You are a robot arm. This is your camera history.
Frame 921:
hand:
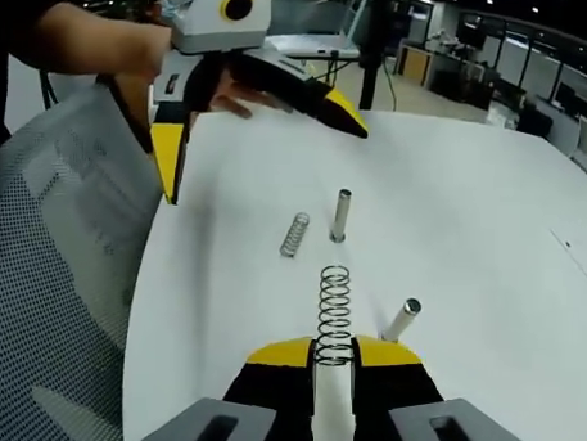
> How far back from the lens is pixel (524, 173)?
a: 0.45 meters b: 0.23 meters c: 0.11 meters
a
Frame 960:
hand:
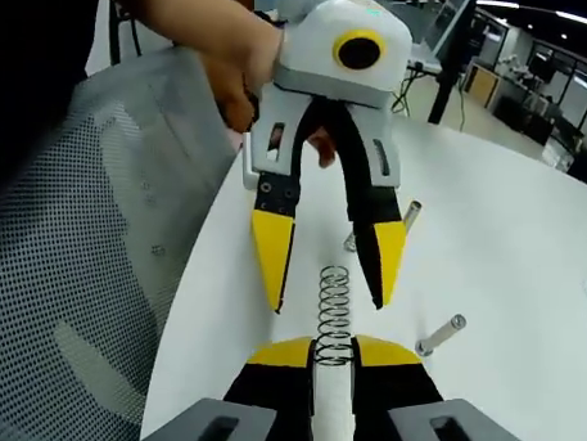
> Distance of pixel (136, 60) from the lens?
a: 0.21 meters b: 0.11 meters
a
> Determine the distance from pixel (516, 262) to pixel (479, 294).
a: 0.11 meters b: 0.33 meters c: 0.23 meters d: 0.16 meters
a
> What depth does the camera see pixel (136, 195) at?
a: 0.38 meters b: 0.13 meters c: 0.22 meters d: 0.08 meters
c
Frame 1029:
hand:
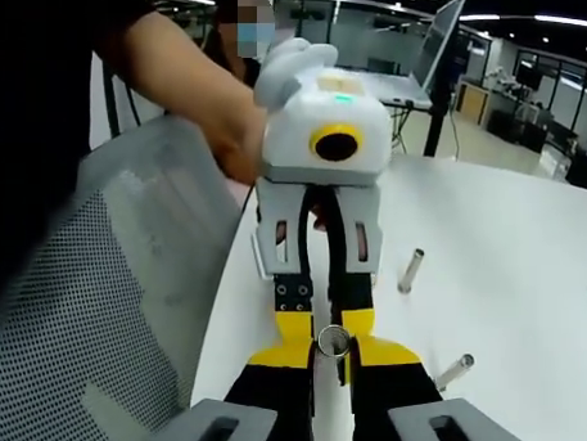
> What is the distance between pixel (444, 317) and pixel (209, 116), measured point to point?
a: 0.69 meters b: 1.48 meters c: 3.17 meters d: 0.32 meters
d
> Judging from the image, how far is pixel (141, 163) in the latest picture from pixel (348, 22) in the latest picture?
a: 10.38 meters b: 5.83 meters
b
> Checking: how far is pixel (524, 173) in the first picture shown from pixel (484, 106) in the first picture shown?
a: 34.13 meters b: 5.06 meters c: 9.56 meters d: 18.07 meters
b
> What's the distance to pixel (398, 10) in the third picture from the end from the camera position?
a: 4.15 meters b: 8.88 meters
a
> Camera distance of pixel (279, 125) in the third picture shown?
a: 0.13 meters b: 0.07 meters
a
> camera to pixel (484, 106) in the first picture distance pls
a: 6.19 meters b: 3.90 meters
b
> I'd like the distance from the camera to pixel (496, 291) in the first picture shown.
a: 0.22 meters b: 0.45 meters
a
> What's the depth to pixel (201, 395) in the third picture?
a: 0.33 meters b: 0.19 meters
b
